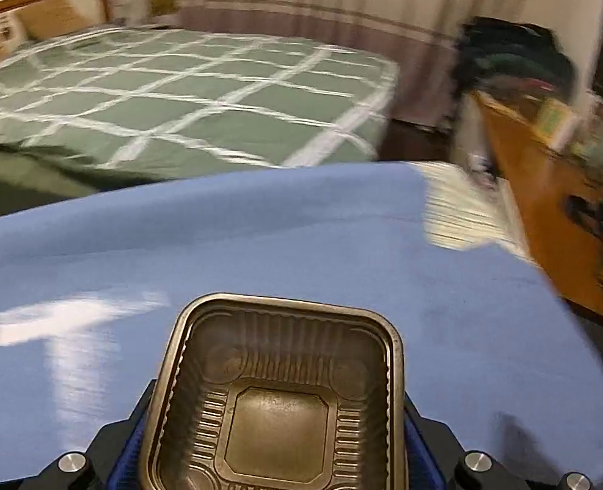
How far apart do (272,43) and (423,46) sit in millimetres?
1217

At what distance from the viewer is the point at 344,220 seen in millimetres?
290

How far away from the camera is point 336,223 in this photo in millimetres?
288

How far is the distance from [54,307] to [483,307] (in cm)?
29.7

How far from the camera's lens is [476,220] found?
329mm

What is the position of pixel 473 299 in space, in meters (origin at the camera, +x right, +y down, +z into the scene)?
(0.128, 0.036, 0.257)

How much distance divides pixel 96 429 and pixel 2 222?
186 millimetres

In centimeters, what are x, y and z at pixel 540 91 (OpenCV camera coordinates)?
(120.6, -81.2, 150.2)

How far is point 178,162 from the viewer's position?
700mm

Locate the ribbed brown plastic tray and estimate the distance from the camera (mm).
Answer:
(279, 418), 101 mm

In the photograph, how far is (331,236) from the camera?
27.7cm

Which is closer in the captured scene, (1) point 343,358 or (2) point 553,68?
(1) point 343,358

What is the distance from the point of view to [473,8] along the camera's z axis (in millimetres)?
2167

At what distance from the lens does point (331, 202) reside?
29.9cm

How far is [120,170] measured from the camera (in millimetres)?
676

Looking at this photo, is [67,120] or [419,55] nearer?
[67,120]

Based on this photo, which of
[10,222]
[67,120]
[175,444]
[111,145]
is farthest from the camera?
[67,120]

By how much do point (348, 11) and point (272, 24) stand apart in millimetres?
596
